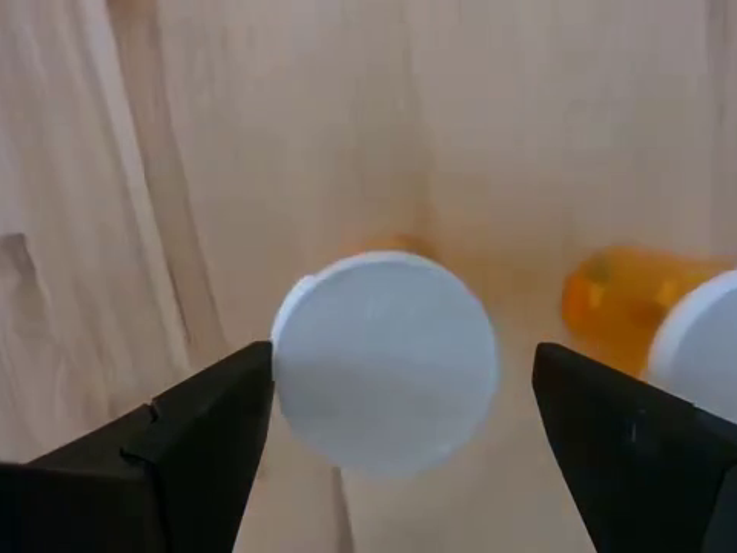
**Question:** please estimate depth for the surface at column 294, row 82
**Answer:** 15.5 cm

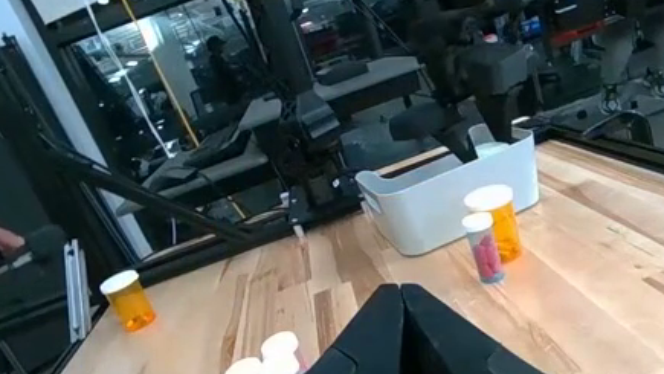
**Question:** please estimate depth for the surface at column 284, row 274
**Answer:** 62.3 cm

